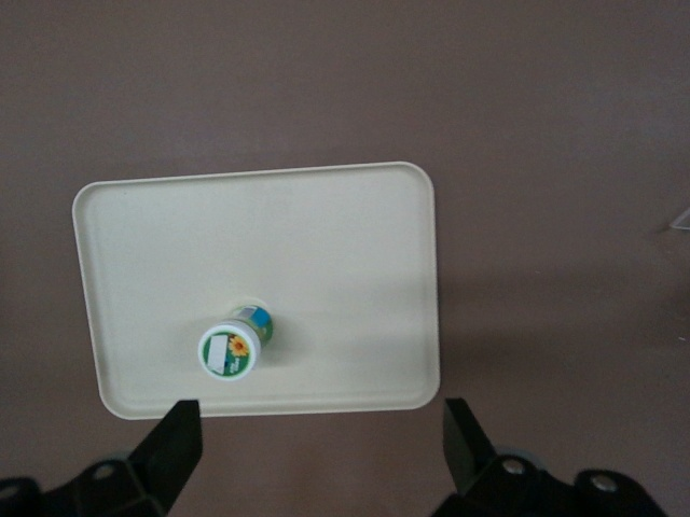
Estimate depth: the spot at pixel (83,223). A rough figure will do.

0.44 m

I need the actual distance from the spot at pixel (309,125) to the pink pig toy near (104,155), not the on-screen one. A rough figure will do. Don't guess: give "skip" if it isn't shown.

skip

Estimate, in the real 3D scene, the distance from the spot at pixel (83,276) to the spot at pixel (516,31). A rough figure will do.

0.52 m

